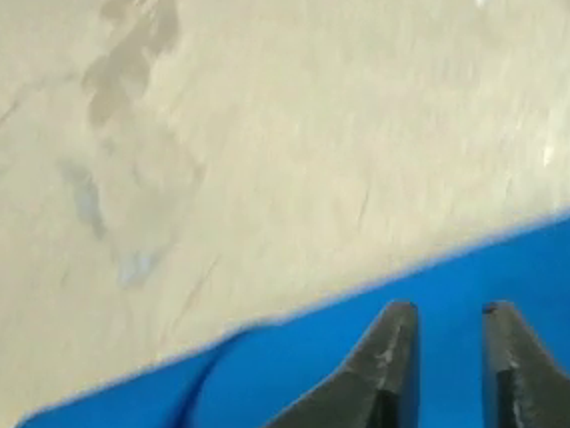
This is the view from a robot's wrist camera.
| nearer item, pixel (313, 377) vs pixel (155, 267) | pixel (313, 377) |
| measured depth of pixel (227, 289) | 287 mm |
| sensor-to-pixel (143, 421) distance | 289 mm |
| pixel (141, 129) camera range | 323 mm |
